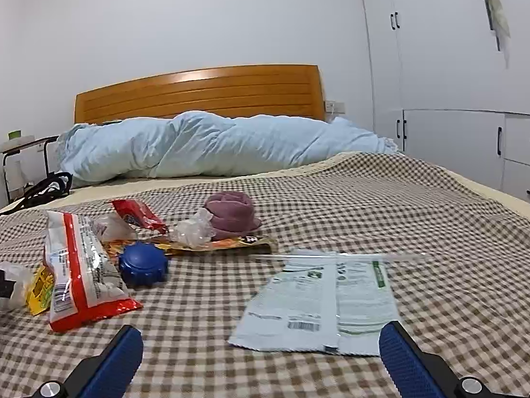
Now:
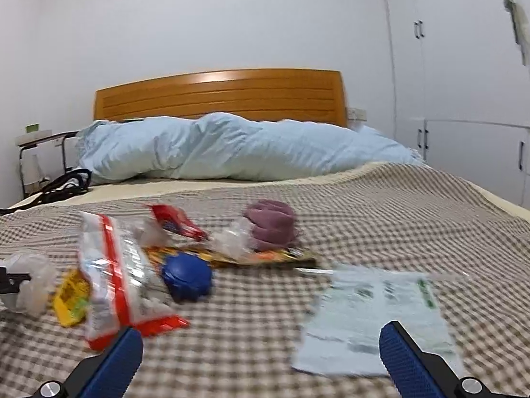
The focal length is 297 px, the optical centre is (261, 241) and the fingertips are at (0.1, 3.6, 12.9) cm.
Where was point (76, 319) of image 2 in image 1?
[45, 308]
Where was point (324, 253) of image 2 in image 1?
[283, 239]
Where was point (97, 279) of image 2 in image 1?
[59, 269]
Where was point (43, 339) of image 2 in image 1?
[17, 327]
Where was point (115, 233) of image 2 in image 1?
[76, 227]
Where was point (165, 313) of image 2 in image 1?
[119, 297]
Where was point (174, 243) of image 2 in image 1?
[138, 236]
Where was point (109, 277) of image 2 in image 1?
[68, 265]
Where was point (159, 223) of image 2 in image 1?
[123, 218]
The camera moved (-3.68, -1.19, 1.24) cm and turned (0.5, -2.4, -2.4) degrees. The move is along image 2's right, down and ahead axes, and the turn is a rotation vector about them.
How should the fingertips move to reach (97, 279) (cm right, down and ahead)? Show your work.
Match in image 1: (59, 269)
Lens distortion: too large to triangulate
Estimated depth ≈ 20.8 cm
Right of the camera ≈ -13.1 cm
Down from the camera ≈ 3.0 cm
From the fingertips = (right, down, depth) - fingertips = (-13.1, 3.0, 20.8) - (0.1, 3.6, 12.9) = (-13.2, -0.6, 7.9) cm
Is that point where the fingertips would close? no
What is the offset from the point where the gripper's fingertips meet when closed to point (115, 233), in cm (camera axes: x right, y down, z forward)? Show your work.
Match in image 1: (76, 227)
Lens distortion: too large to triangulate
Estimated depth ≈ 23.9 cm
Right of the camera ≈ -12.9 cm
Down from the camera ≈ -0.7 cm
From the fingertips = (right, down, depth) - fingertips = (-12.9, -0.7, 23.9) - (0.1, 3.6, 12.9) = (-13.0, -4.3, 11.0) cm
Is that point where the fingertips would close? no
